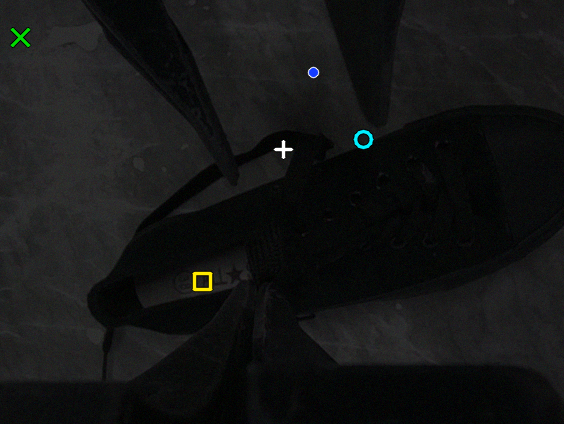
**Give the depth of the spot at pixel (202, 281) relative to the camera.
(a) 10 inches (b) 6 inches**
(a) 10 inches

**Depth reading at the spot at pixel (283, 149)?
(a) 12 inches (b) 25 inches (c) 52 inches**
(a) 12 inches

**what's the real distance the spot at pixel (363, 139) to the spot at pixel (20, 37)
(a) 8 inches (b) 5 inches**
(a) 8 inches

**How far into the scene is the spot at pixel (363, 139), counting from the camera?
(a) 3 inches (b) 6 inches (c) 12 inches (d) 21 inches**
(c) 12 inches

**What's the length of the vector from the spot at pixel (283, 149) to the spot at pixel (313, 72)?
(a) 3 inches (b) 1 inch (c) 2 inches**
(c) 2 inches

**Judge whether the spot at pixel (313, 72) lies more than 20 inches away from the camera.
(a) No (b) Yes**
(a) No

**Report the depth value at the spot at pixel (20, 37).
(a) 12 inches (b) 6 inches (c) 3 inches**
(a) 12 inches

